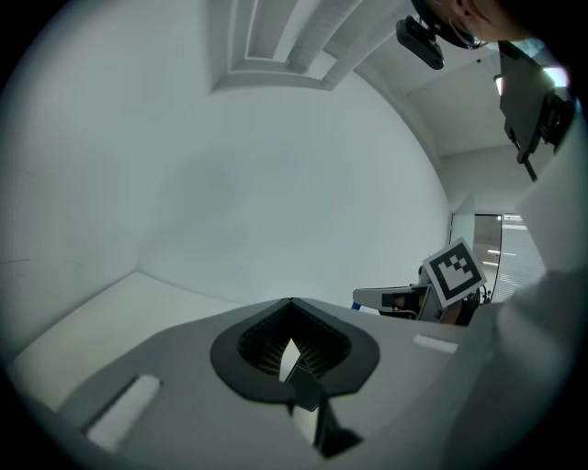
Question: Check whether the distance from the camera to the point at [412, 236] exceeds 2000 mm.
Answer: no

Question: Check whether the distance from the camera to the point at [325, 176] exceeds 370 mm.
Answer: yes

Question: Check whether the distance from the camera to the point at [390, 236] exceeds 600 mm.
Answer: yes

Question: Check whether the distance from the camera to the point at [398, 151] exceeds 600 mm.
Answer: yes

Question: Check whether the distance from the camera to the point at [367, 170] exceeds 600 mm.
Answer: yes

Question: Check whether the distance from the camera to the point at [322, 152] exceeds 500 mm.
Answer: yes

